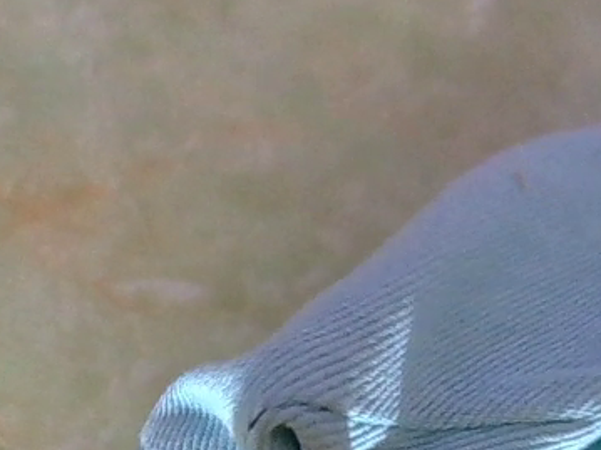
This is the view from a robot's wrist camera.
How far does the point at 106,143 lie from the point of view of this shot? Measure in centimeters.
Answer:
22.2 centimeters
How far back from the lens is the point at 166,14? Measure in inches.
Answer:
9.7 inches
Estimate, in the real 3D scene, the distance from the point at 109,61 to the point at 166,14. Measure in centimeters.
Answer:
3.0 centimeters
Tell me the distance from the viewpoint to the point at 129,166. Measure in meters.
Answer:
0.222 meters
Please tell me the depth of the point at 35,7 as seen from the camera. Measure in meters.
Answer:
0.230 meters
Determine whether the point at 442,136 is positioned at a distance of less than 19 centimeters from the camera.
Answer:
no
